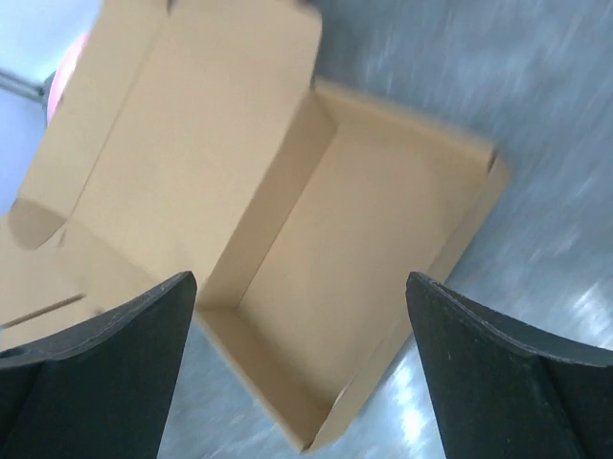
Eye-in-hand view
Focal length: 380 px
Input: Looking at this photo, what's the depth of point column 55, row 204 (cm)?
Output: 42.5 cm
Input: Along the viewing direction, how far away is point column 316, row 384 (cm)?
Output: 36.6 cm
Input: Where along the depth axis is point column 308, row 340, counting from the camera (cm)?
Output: 37.8 cm
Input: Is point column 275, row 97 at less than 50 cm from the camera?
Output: yes
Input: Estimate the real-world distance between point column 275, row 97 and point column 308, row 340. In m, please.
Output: 0.240 m
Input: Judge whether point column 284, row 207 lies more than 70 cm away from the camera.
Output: no
